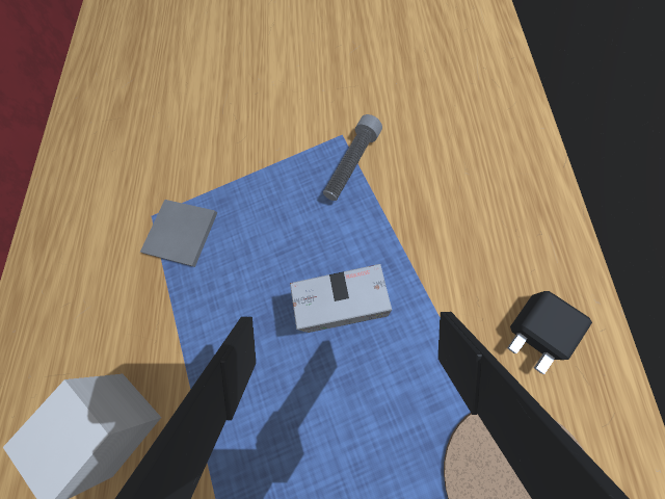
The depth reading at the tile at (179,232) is 306 millimetres.
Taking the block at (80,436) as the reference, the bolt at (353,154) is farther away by 88 millimetres.
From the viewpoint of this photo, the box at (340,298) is 224 millimetres away.
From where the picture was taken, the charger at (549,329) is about 225 millimetres away.
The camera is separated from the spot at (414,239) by 282 millimetres.
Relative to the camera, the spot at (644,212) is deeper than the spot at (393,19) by 149 millimetres.
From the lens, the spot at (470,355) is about 110 millimetres away.
